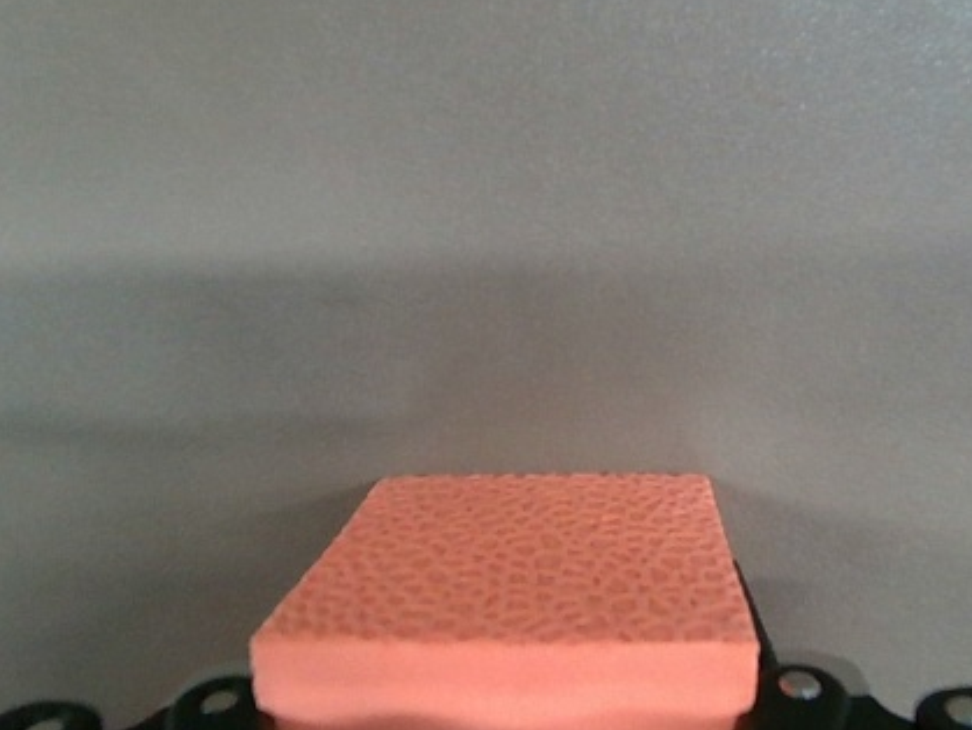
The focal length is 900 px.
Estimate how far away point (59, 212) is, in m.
0.159
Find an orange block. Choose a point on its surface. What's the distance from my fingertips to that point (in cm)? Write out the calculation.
Where the fingertips would meet: pixel (536, 600), depth ≈ 16.4 cm
Orange block: pixel (510, 647), depth ≈ 9.9 cm
Forward = object depth − fingertip depth = 9.9 − 16.4 = -6.5 cm
Right of the fingertips ≈ 0.1 cm
Down from the fingertips ≈ -1.8 cm
Total distance = √(forward² + right² + down²) = √((-6.5)² + 0.1² + (-1.8)²) = 6.7 cm
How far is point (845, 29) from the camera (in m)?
0.148
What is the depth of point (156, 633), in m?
0.171
